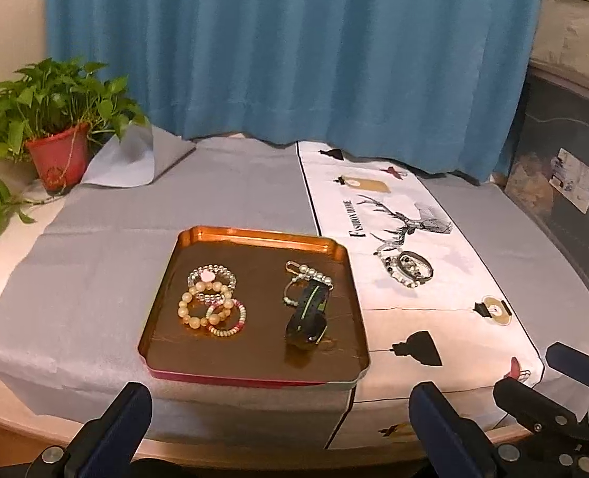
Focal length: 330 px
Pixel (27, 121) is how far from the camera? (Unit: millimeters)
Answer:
446 mm
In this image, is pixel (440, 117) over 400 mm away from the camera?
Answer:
yes
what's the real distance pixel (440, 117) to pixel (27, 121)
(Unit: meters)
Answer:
0.922 m
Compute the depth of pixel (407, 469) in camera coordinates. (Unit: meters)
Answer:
0.651 m
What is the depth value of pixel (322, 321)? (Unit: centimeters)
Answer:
35.9 cm
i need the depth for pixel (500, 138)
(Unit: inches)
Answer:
30.0 in
